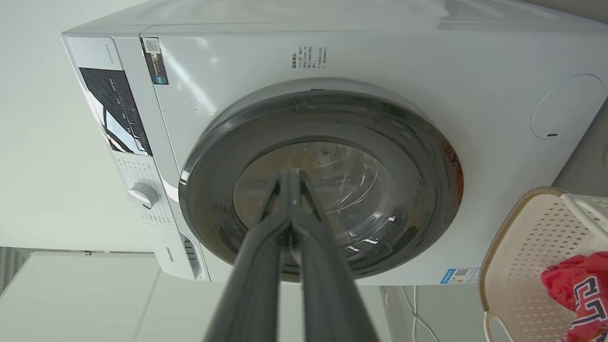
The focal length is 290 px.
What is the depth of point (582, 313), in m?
0.388
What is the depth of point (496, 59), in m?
0.389
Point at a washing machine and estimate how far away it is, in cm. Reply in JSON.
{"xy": [424, 95], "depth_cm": 42.1}
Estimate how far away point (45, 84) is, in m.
1.020
